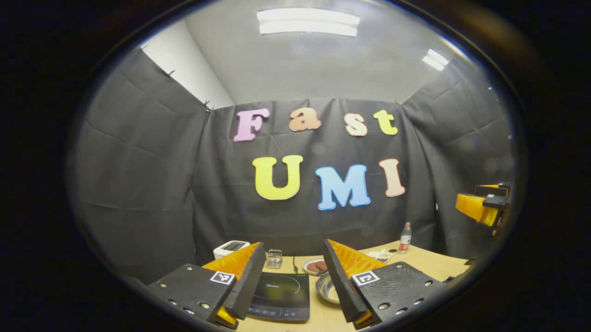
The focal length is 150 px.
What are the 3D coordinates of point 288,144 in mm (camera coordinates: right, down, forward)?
(-56, -220, 1126)

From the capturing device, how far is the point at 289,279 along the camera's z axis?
1.572 feet

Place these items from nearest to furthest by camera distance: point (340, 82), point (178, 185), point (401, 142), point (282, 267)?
point (282, 267)
point (178, 185)
point (401, 142)
point (340, 82)

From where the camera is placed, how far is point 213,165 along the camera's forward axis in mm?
1070

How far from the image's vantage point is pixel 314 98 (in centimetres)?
132.0

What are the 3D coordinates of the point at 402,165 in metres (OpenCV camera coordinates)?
(0.897, -0.031, 1.005)

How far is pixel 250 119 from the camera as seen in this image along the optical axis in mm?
1249

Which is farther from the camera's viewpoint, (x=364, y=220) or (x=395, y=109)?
(x=395, y=109)

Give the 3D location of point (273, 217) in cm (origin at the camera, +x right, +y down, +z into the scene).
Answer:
(-15.4, 38.2, 95.7)

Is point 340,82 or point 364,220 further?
point 340,82

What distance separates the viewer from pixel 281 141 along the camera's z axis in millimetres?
1137

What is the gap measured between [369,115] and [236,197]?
1.405 meters

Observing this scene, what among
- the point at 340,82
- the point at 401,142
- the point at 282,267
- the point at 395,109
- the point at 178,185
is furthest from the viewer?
the point at 340,82

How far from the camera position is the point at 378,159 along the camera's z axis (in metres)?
1.041

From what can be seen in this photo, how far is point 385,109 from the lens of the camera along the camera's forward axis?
1193 mm

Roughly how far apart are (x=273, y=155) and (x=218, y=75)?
91.85 inches

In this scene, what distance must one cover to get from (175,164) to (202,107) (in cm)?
88.2

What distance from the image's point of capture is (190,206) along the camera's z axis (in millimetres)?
914

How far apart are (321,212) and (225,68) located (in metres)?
2.861

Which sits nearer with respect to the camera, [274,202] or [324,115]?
[274,202]

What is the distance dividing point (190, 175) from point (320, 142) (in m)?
1.110

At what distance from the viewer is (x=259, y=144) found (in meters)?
1.136

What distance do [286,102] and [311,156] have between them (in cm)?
71.1
